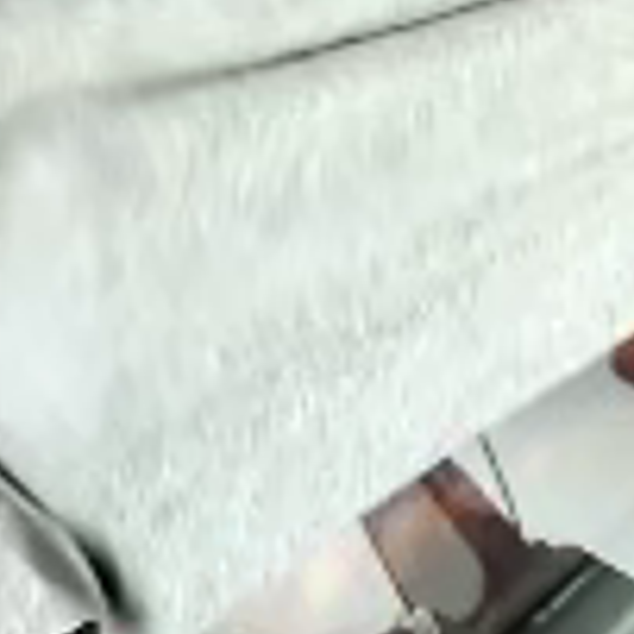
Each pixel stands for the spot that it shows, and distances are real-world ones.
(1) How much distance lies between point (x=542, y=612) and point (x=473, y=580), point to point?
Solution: Looks like 0.104 m.
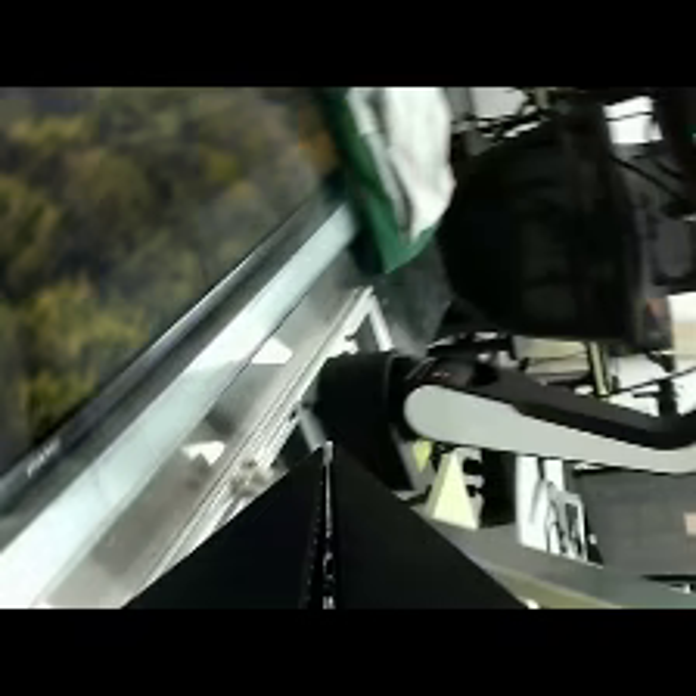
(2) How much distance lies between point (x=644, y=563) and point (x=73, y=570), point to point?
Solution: Looks like 1.492 m.
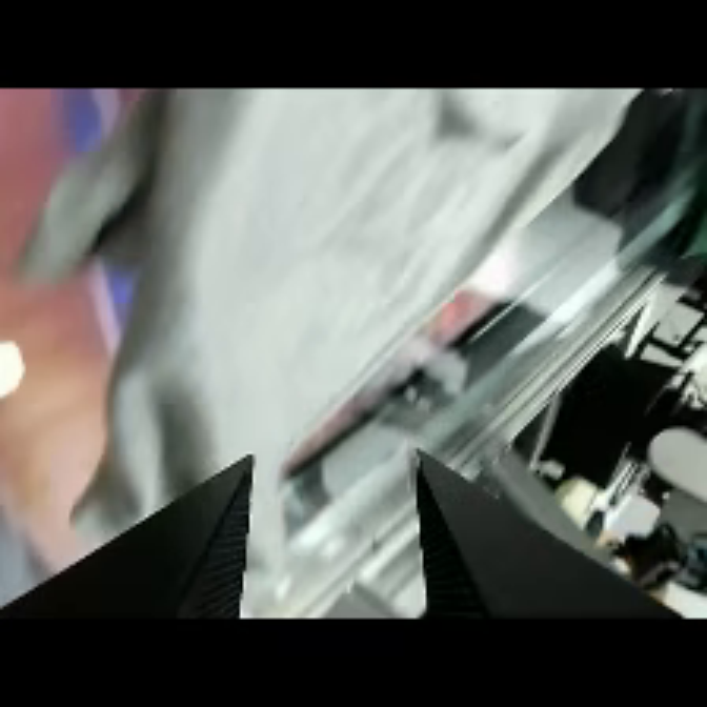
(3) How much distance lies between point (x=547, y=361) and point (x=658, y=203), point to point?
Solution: Looks like 0.198 m.
